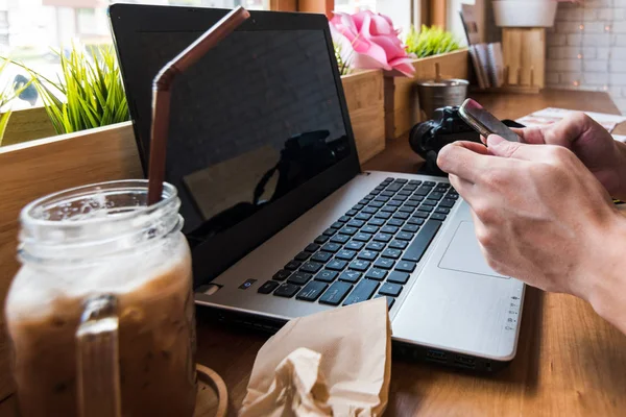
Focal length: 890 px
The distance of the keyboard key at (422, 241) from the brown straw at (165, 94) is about 36 cm.
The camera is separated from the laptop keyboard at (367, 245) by 82 cm.
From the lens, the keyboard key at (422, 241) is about 83 cm away.
